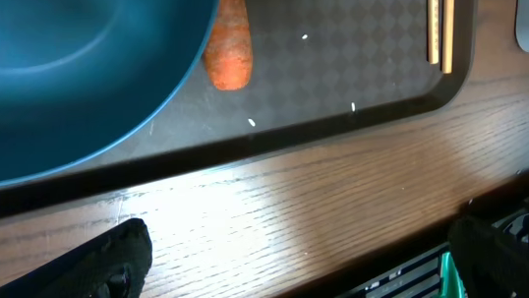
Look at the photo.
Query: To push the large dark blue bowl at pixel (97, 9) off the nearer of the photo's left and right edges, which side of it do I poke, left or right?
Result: Right.
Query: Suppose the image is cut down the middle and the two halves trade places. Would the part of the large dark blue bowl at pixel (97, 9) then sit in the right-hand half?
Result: Yes.
